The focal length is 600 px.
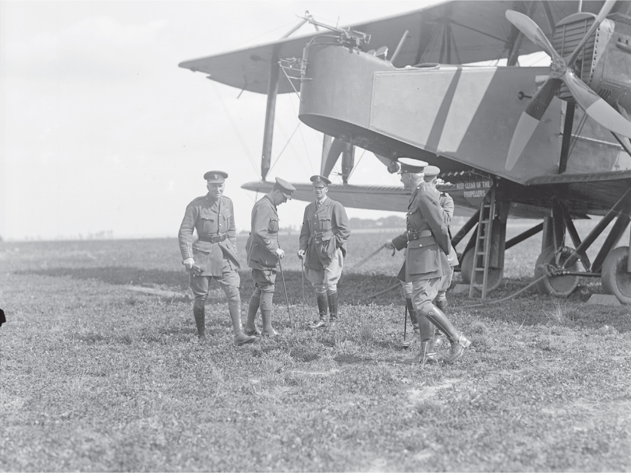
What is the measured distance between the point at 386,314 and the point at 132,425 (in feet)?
16.9

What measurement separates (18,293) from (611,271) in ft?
39.9

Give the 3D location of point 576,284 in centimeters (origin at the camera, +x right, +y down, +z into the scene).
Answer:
(507, 93, 1162)

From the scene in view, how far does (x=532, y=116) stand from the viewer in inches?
405

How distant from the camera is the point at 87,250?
152ft

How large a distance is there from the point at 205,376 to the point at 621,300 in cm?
753

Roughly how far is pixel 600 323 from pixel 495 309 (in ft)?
5.36

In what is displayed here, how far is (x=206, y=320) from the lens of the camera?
27.9 ft

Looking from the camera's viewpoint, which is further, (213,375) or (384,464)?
(213,375)

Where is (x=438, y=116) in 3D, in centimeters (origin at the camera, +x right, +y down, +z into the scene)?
(208, -203, 1007)

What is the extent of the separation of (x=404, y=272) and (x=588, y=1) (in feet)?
24.8

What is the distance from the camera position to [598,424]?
3.92 meters

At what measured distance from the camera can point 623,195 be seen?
1041 centimetres

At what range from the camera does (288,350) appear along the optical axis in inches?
250

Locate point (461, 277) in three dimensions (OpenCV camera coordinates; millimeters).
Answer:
(3395, 955, 13862)

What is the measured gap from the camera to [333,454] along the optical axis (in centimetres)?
349

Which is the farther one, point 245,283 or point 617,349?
point 245,283

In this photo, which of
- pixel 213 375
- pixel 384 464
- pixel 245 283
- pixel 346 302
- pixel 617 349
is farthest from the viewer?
pixel 245 283

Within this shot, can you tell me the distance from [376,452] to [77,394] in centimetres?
269

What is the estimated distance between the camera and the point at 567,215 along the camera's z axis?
11.9 meters

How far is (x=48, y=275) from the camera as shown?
1870cm

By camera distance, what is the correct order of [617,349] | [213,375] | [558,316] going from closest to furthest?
[213,375], [617,349], [558,316]

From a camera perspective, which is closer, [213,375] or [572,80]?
[213,375]
